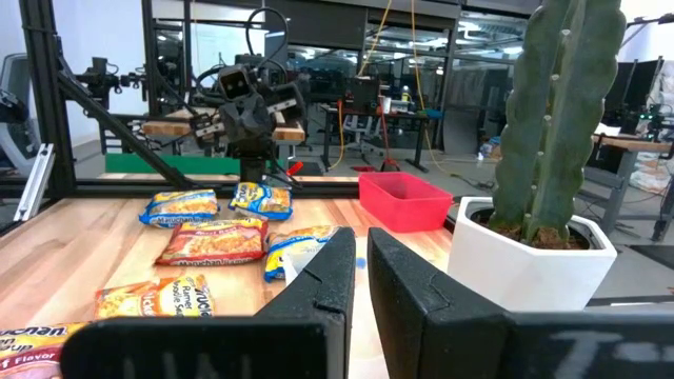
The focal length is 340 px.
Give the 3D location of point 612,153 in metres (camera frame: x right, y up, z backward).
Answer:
(2.399, 0.303, -2.945)

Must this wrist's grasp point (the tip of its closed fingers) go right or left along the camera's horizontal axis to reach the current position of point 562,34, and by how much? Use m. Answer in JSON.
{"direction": "right", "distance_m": 0.157}

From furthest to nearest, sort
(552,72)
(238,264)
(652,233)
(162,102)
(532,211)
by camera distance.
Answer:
(652,233) → (162,102) → (238,264) → (532,211) → (552,72)

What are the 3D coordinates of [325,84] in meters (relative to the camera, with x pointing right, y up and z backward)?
(-0.101, 1.267, -4.226)

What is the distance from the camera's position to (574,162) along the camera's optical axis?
27.6 centimetres

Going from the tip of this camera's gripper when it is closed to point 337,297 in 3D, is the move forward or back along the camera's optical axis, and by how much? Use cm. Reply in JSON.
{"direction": "back", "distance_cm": 4.5}

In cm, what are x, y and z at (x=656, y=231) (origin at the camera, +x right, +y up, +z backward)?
(279.6, -37.1, -296.4)

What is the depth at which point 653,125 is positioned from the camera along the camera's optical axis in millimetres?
2841

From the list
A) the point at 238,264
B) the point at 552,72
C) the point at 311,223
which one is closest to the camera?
the point at 552,72

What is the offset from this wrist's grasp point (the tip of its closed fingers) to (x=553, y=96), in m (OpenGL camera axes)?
(0.158, 0.089, -0.154)

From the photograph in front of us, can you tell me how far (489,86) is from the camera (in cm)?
510.9

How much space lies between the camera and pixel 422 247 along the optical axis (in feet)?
1.880

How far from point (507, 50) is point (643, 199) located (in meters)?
2.892

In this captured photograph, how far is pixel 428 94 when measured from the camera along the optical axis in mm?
4885

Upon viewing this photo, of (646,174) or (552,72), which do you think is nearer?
(552,72)

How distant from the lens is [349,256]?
0.276 ft

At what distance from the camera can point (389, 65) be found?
4.580 m

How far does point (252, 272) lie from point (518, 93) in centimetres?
36.9

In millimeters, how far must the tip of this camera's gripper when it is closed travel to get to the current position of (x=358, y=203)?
652

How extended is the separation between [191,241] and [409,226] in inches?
14.37

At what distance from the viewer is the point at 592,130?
0.269 m

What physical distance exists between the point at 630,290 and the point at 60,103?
9.298ft

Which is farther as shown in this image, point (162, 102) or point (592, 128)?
point (162, 102)

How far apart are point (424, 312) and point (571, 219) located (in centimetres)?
33.2

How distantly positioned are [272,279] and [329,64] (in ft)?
13.917

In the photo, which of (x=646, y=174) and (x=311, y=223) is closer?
(x=311, y=223)

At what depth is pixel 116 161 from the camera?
1360mm
